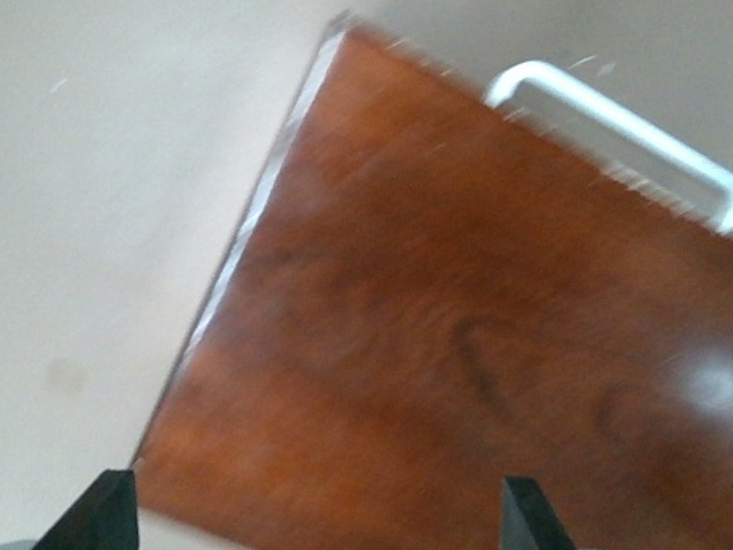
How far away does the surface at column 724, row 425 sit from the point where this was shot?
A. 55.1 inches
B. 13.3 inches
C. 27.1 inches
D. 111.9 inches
B. 13.3 inches

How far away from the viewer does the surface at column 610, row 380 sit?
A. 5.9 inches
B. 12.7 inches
B. 12.7 inches

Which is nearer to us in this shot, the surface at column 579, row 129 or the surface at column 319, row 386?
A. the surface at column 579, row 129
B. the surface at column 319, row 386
B. the surface at column 319, row 386

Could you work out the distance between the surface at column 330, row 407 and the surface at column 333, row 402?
0.1 inches

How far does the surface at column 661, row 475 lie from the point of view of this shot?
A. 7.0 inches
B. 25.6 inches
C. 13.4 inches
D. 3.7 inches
C. 13.4 inches

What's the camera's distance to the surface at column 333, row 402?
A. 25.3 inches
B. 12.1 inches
B. 12.1 inches

